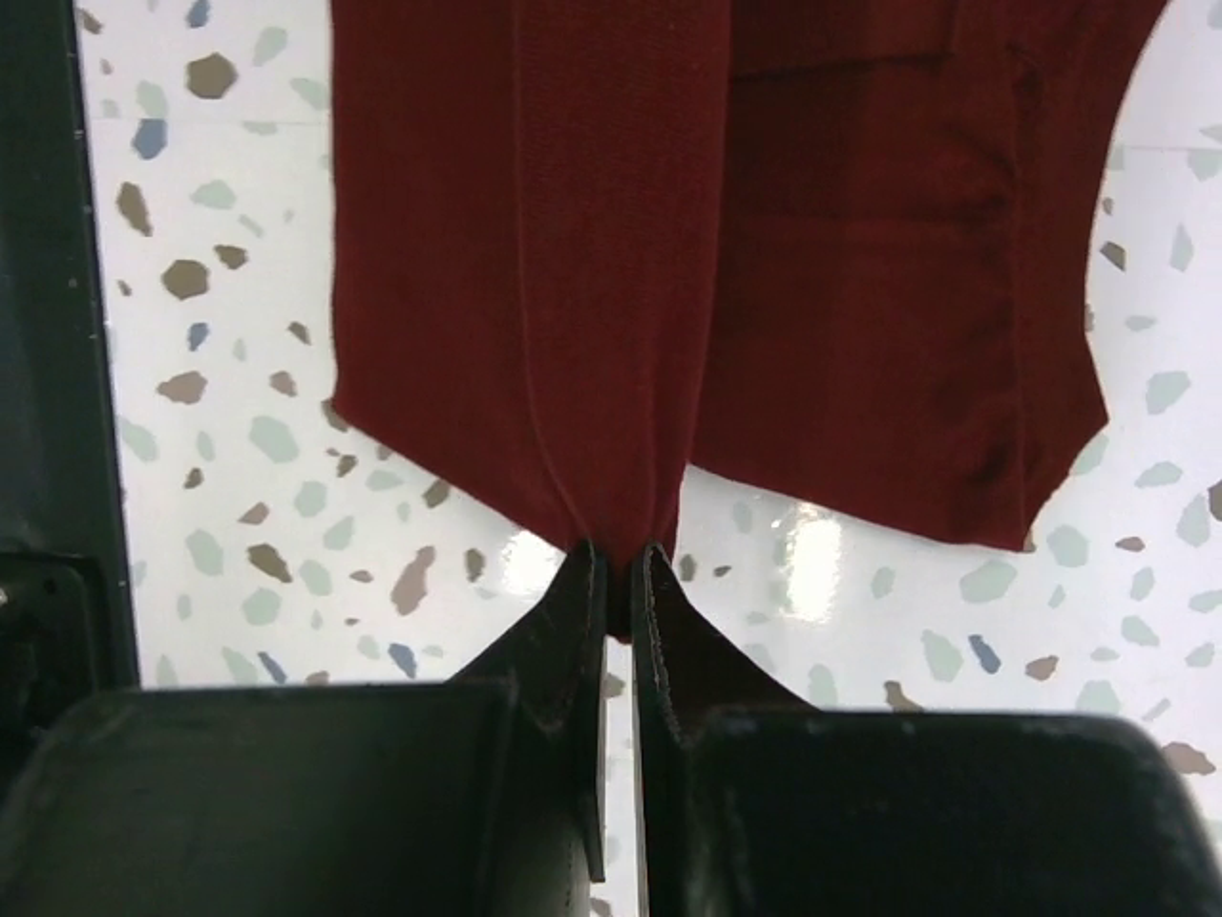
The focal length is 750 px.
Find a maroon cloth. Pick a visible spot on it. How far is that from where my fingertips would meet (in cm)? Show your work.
Where the fingertips would meet: pixel (619, 561), depth ≈ 14.9 cm
Maroon cloth: pixel (753, 239), depth ≈ 23.6 cm
Ahead = object depth - fingertip depth = 23.6 - 14.9 = 8.7 cm
Right of the fingertips ≈ 4.1 cm
Down from the fingertips ≈ -9.1 cm
Total distance = √(ahead² + right² + down²) = √(8.7² + 4.1² + (-9.1)²) = 13.2 cm
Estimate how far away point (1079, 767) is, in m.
0.032
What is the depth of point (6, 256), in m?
0.279
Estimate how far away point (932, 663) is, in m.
0.266
